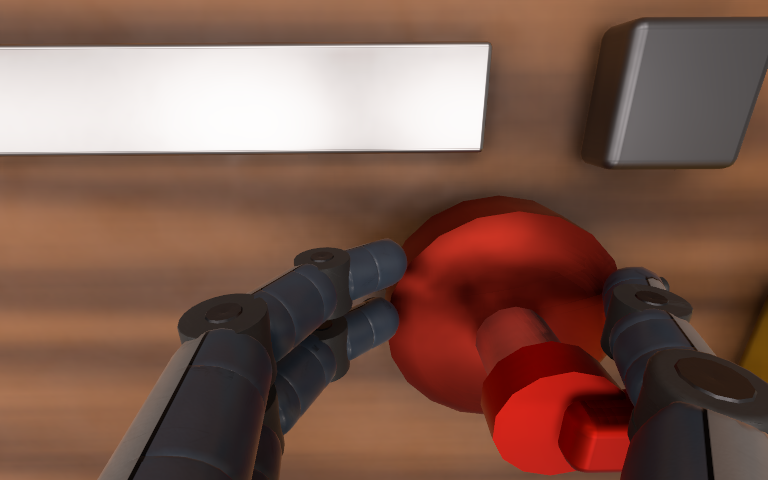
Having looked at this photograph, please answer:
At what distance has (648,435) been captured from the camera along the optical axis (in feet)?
0.206

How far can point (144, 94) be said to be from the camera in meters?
0.118

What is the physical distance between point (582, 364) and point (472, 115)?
0.082 metres

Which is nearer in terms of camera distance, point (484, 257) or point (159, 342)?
point (484, 257)

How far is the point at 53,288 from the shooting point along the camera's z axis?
15.4 centimetres

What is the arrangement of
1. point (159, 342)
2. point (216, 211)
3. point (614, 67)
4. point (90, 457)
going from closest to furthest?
point (614, 67)
point (216, 211)
point (159, 342)
point (90, 457)

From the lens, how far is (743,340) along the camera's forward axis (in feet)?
0.553

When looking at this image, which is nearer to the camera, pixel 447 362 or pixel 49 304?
pixel 447 362

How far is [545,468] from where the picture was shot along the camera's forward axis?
0.100 metres

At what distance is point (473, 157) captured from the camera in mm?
137

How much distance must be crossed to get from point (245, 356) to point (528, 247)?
3.58 inches

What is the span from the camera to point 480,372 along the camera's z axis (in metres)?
0.135

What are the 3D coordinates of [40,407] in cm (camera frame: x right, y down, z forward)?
(-16.8, 8.2, 17.7)

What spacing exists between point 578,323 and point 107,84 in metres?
0.177

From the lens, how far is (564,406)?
92mm

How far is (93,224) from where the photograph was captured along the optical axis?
14.4 centimetres

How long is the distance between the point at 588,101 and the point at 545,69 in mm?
20

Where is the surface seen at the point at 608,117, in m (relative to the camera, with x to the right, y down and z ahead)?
(0.073, -0.040, 0.117)

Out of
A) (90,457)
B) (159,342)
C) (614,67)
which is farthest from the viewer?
(90,457)

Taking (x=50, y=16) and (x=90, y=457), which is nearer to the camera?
(x=50, y=16)

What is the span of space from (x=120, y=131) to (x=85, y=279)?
7.2cm

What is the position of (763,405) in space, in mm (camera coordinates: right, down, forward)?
(67, 29, 64)

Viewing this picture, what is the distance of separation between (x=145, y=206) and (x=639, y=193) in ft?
0.636
